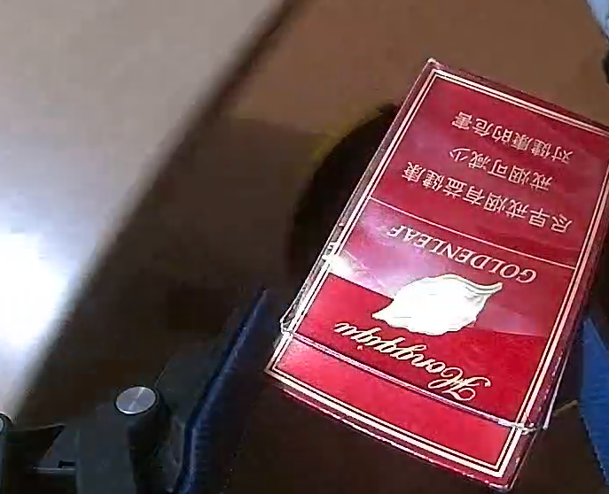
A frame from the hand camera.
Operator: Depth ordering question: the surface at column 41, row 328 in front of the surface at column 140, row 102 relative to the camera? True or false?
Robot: true
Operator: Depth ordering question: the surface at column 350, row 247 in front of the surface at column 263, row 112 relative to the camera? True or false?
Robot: true
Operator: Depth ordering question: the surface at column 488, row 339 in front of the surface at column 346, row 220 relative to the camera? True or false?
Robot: true
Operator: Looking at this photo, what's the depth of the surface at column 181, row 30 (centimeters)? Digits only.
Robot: 16.6
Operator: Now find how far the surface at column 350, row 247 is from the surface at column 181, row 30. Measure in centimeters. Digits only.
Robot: 10.1
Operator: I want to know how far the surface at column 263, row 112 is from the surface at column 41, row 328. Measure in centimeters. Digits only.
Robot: 60.8
